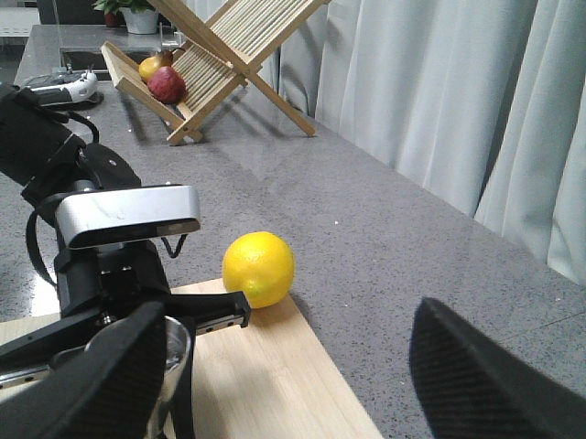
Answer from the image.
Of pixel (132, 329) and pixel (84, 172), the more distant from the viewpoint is pixel (84, 172).
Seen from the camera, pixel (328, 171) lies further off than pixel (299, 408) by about 438 mm.
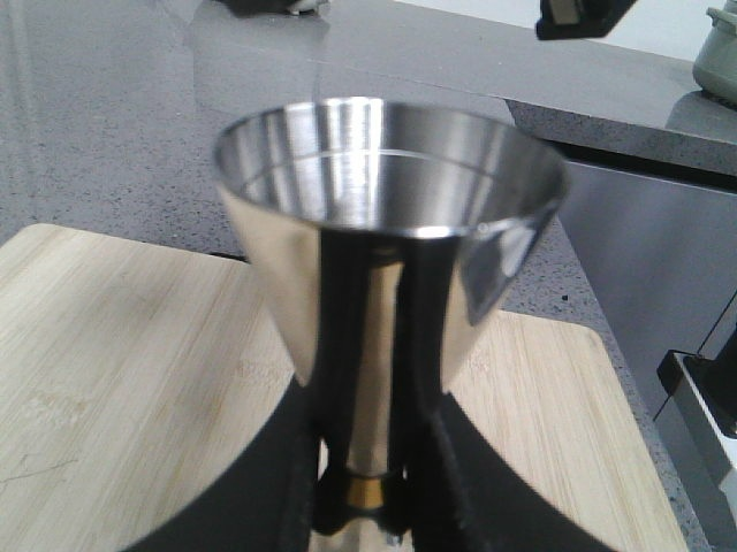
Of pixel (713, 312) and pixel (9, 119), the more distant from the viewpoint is pixel (713, 312).
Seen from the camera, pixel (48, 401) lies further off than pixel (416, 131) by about 87 mm.
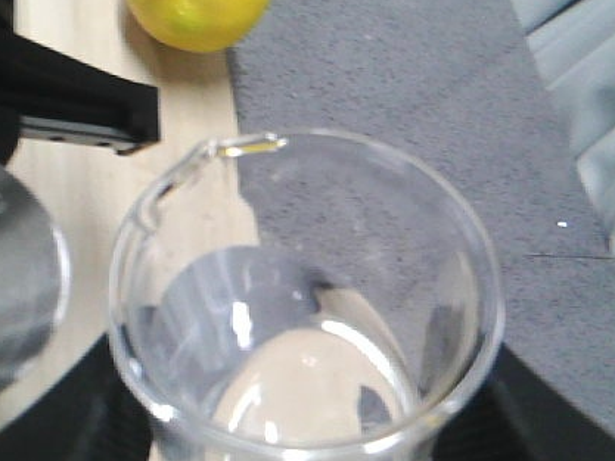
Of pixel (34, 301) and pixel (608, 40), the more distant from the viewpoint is pixel (608, 40).
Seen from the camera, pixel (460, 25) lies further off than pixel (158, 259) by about 436 mm.
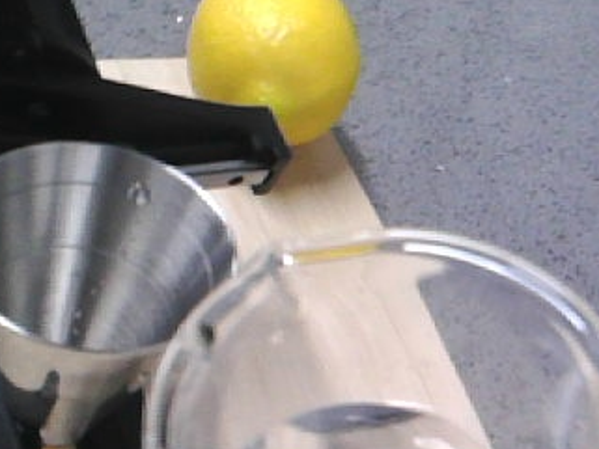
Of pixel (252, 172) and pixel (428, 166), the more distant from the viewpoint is pixel (428, 166).
